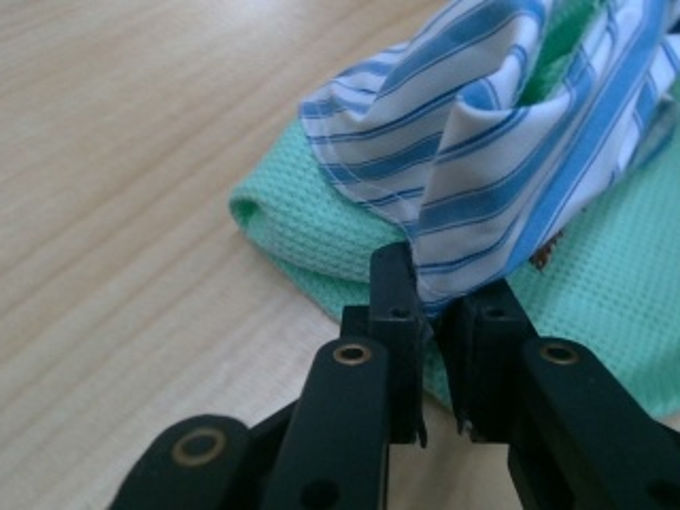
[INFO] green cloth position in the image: <672, 287>
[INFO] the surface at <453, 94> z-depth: 0.07 meters
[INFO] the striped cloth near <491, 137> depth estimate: 0.06 meters
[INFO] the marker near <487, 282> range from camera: Not visible
